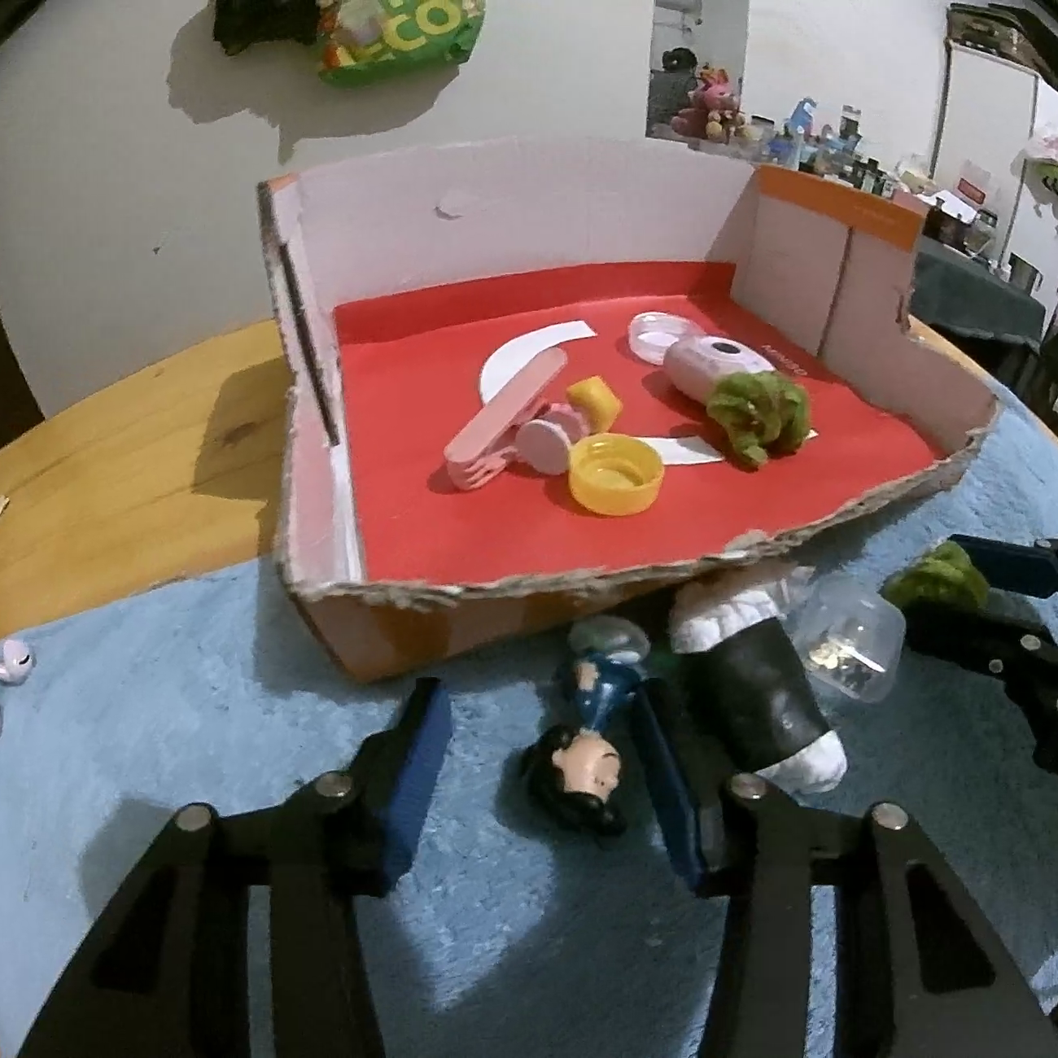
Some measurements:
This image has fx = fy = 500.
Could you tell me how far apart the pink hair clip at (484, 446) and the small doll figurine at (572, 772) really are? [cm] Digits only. 10.6
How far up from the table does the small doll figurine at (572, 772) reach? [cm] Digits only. 1.6
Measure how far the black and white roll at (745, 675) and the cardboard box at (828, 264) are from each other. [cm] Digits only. 25.3
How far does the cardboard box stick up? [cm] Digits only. 10.0
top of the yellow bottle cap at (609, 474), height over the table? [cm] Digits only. 1.8
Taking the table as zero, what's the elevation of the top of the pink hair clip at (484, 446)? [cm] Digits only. 3.0
